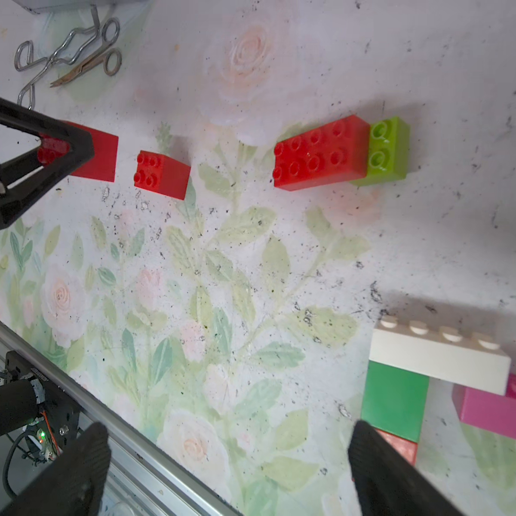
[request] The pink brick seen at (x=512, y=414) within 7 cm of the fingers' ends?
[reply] no
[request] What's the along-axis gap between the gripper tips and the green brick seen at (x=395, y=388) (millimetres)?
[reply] Approximately 63 mm.
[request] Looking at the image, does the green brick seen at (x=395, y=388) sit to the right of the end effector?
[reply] yes
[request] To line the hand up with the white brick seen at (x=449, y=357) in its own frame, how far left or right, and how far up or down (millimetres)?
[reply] It's 119 mm to the right and 22 mm down.
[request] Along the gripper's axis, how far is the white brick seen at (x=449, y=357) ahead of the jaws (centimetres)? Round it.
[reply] 6 cm in the pointing direction.
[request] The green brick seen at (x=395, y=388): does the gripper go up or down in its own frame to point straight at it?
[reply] It's down.
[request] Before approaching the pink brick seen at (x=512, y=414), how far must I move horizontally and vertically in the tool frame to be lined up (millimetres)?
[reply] To line the gripper up with the pink brick seen at (x=512, y=414) in its own frame, it should move 143 mm to the right and 38 mm down.
